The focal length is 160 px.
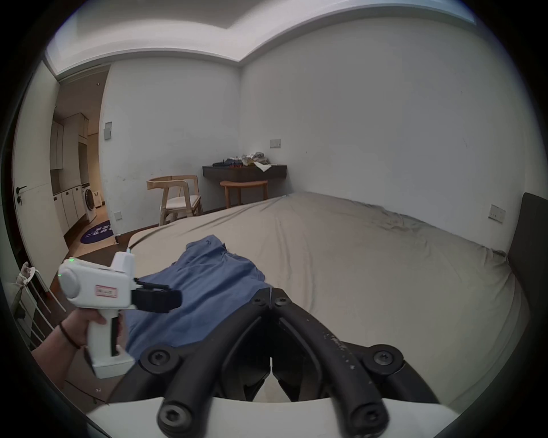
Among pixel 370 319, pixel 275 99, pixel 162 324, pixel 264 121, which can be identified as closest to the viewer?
pixel 162 324

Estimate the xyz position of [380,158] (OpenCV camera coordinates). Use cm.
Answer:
(79.6, -45.5, 99.5)

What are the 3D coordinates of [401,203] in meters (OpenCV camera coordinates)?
(0.942, -0.120, 0.959)

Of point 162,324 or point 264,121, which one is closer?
point 162,324

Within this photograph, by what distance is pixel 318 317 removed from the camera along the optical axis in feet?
1.035

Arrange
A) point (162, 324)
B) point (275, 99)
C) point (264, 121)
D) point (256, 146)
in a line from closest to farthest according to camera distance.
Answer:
point (162, 324)
point (275, 99)
point (264, 121)
point (256, 146)

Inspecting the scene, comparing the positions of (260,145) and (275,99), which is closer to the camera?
(275,99)

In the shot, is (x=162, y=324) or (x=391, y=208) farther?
(x=391, y=208)

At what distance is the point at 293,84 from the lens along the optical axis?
131.2 cm

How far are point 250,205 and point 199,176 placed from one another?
1.303 metres

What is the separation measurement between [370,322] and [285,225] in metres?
0.582

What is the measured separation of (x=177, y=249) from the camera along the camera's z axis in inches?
22.07

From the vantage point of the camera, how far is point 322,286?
0.411m

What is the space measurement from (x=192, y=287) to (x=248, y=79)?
2590 mm

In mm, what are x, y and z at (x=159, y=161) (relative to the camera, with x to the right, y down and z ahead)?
(-1386, -704, 1568)

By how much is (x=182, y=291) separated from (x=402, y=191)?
4.507 ft

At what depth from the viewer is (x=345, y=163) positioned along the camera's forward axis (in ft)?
4.015

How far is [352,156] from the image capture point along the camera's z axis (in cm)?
115.7

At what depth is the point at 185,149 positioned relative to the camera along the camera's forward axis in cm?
173.9

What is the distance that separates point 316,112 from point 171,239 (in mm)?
1508

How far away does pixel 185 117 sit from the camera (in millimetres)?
1596

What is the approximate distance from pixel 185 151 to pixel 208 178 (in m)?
0.483

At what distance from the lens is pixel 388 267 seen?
0.461 meters
